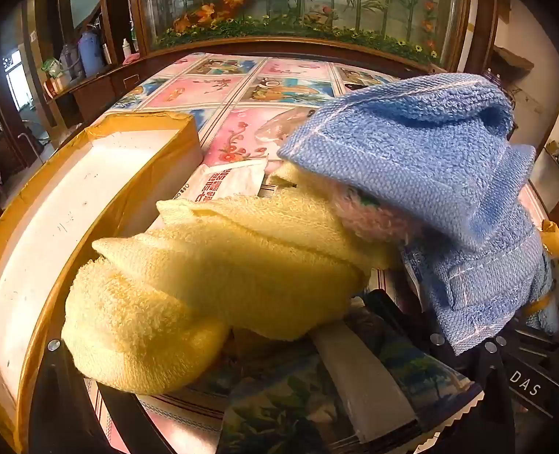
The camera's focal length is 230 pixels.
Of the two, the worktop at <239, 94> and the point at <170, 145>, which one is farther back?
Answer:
the worktop at <239, 94>
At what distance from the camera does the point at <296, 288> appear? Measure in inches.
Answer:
2.6 inches
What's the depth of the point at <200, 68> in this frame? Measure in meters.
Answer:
0.363 meters
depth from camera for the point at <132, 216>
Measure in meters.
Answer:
0.110 meters
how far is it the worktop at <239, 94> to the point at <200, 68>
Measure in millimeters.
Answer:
204 millimeters
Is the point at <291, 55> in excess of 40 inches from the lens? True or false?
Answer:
false
